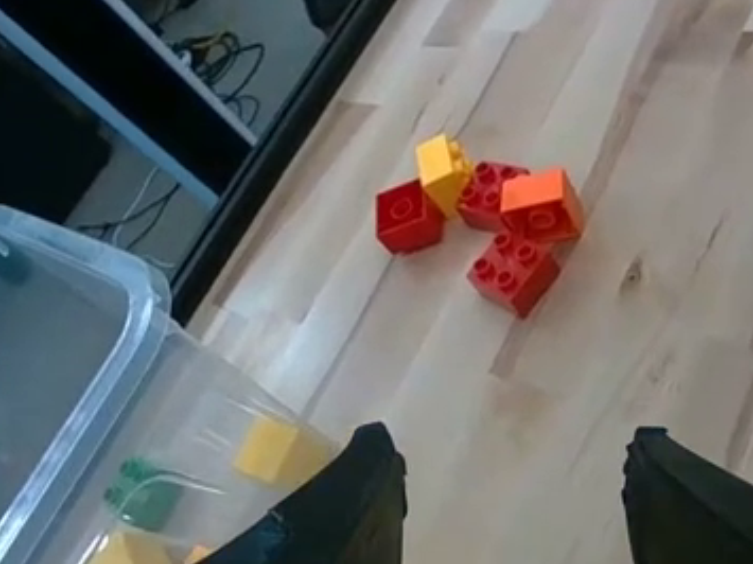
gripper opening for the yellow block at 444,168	2.9 centimetres.
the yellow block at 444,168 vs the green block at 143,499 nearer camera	The green block.
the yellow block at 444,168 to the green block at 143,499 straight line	21.8 centimetres.
